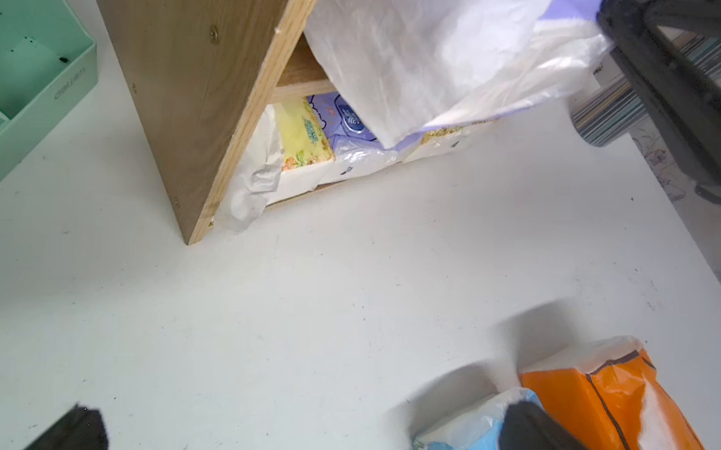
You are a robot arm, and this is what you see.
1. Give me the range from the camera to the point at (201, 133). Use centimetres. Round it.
21 centimetres
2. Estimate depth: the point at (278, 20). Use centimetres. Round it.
13 centimetres
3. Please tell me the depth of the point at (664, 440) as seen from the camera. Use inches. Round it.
14 inches
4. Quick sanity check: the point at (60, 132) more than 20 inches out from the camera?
no
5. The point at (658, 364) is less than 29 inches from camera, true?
yes
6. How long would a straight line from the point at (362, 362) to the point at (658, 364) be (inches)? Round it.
14 inches
